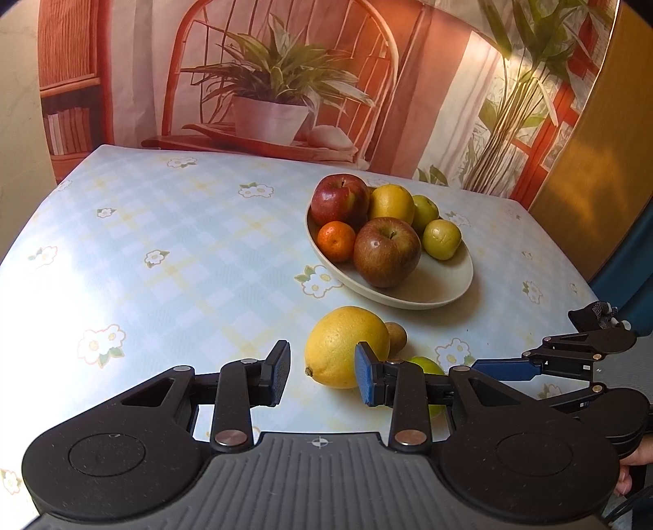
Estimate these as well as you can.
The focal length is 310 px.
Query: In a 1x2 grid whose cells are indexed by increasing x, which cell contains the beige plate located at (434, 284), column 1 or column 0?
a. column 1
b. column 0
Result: a. column 1
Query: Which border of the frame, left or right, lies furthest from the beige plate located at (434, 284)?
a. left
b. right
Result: a. left
